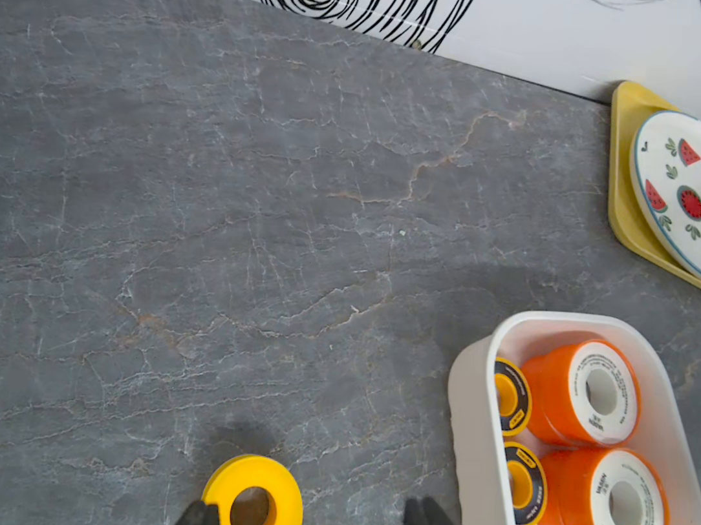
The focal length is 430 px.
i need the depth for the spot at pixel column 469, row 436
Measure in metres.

0.300 m

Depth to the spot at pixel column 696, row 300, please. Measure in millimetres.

493 mm

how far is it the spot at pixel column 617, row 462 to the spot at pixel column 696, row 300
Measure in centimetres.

26.9 cm

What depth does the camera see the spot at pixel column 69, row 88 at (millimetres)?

301 mm

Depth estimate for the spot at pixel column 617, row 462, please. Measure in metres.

0.315 m

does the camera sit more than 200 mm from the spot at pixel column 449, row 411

Yes

